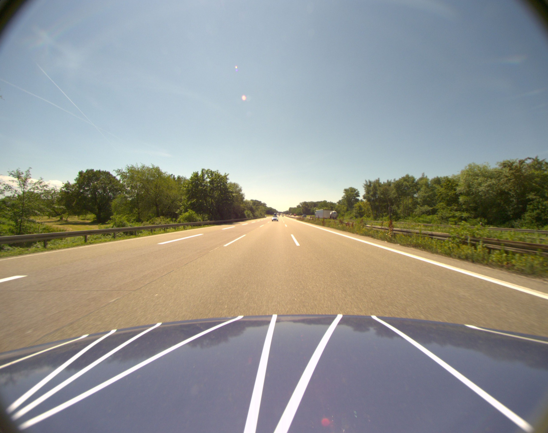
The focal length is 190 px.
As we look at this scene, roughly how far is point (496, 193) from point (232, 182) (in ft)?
173

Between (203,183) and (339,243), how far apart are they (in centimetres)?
3792

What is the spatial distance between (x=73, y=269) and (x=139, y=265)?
1923 millimetres

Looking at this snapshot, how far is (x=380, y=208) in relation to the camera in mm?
59509

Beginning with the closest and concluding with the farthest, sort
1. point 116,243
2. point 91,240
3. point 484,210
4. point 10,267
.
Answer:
point 10,267, point 116,243, point 91,240, point 484,210

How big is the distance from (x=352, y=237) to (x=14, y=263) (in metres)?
16.9

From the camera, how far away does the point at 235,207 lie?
54925 millimetres

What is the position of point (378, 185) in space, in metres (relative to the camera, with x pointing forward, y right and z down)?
(57.93, 31.01, -10.07)

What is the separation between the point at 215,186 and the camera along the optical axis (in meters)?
38.7

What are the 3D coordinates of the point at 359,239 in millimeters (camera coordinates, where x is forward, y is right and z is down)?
(12687, 5569, 1392)

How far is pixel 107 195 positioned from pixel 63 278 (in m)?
81.4

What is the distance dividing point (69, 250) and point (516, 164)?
45185 mm

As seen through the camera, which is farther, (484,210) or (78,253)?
(484,210)

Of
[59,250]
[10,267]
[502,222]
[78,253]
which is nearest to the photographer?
[10,267]

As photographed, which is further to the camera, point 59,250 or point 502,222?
point 502,222

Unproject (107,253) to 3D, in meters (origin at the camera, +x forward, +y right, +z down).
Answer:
(8.84, -7.68, 1.60)

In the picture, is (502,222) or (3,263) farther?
(502,222)

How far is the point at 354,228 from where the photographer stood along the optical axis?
54.6 feet

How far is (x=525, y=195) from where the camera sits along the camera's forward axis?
24.1 meters

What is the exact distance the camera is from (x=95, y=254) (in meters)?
8.72

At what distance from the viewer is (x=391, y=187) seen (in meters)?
54.7

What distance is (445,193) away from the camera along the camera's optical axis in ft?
114

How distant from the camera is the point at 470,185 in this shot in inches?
1177
